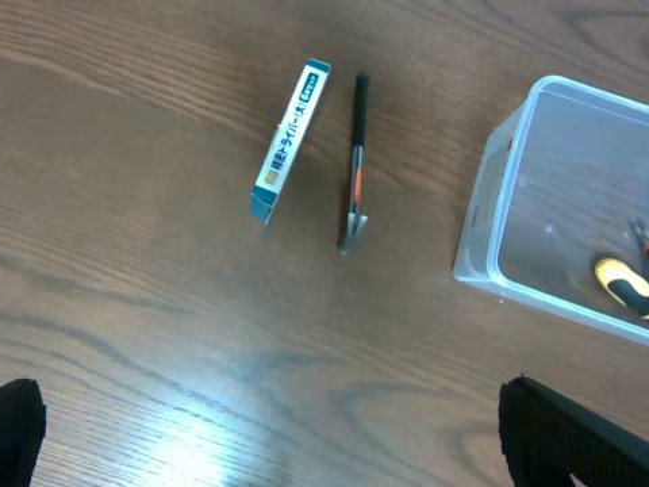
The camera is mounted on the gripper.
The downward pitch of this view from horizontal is 78 degrees.
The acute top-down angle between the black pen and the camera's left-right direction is 83 degrees.
